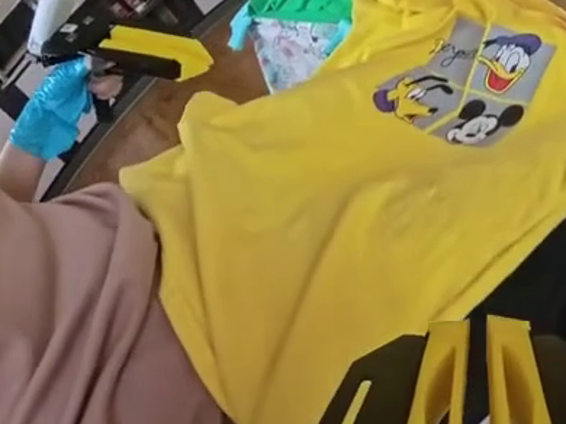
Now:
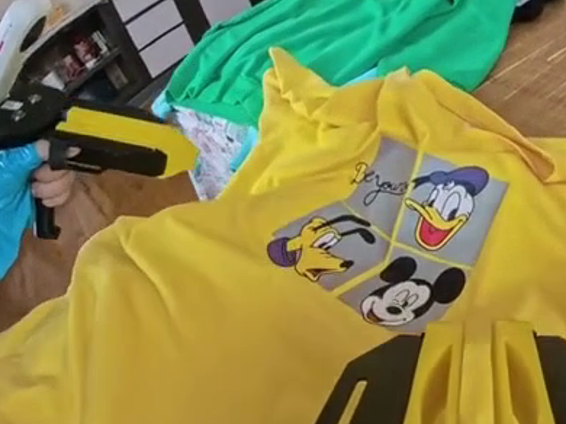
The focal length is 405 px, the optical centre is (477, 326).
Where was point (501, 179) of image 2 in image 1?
[551, 43]
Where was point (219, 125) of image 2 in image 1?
[304, 29]
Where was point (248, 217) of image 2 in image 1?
[352, 78]
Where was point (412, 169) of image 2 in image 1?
[482, 37]
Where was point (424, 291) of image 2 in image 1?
[493, 121]
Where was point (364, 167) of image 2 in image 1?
[442, 41]
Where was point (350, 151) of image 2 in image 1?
[430, 29]
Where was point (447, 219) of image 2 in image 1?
[509, 72]
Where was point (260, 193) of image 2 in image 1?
[353, 65]
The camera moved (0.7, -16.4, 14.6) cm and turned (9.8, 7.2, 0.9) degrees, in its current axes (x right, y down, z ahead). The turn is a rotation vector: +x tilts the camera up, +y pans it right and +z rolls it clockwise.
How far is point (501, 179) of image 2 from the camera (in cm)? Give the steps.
Match in image 1: (551, 43)
Lens distortion: too large to triangulate
Depth by eye ~ 46.0 cm
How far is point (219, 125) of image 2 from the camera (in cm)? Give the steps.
Match in image 1: (304, 29)
Lens distortion: too large to triangulate
Depth by eye ~ 70.6 cm
